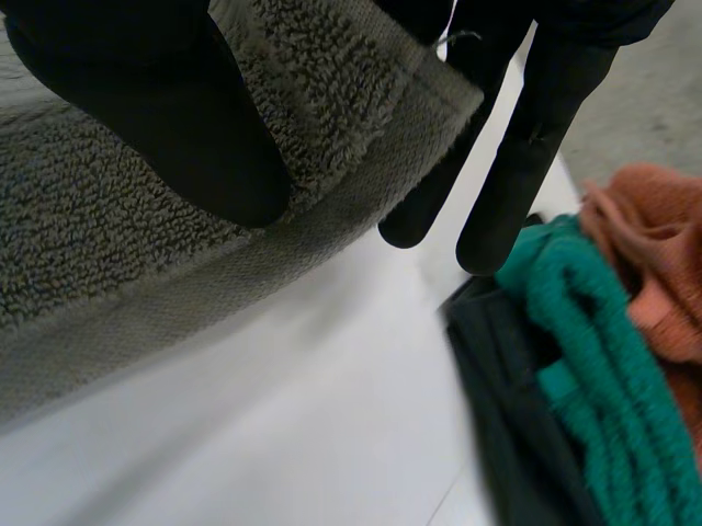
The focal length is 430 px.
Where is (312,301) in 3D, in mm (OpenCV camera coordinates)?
(-17, 21, 211)

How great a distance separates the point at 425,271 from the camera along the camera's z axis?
0.27 metres

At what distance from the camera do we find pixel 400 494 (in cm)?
22.7

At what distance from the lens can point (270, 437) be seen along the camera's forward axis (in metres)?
0.18

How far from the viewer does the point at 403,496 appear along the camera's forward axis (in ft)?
0.75

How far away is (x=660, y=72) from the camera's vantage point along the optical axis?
47.0 cm

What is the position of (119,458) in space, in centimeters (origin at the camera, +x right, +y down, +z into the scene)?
(-7.7, 6.8, 14.5)

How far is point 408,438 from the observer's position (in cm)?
23.7

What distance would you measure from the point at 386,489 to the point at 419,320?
9.3 centimetres

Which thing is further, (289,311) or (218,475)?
(289,311)

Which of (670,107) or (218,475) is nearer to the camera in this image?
(218,475)

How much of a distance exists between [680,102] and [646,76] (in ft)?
0.15

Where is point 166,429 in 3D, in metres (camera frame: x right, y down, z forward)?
(-0.066, 0.062, 0.156)

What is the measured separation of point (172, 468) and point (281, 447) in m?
0.05

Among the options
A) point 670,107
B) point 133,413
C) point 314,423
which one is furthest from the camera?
point 670,107

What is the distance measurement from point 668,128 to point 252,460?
55.4 centimetres

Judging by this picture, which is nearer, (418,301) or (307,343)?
(307,343)

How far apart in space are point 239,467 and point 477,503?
0.538 ft

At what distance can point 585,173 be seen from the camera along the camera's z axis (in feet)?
1.80

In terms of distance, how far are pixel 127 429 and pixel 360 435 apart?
0.11 m

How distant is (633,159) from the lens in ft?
1.68

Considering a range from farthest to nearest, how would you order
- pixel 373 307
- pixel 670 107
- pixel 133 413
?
1. pixel 670 107
2. pixel 373 307
3. pixel 133 413

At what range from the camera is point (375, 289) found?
24.0cm
